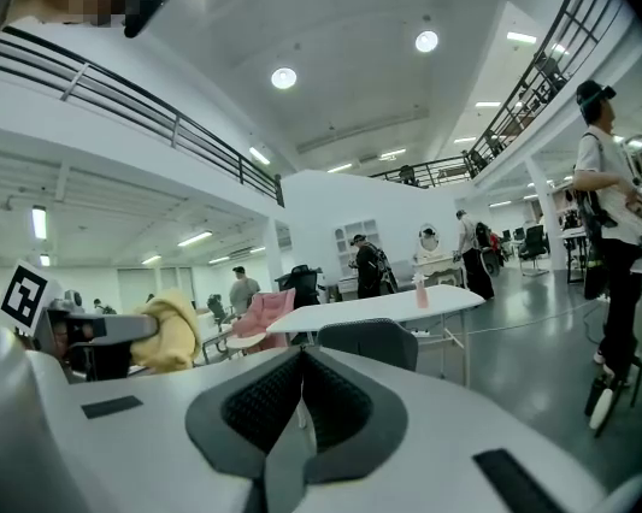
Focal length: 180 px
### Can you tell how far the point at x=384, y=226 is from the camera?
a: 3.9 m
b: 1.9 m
a: 3.9 m

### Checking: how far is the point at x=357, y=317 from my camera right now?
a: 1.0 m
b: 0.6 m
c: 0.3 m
a: 1.0 m

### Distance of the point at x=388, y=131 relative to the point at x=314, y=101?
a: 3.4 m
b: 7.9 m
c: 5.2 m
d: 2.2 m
a: 3.4 m

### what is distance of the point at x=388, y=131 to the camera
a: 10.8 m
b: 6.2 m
b: 6.2 m

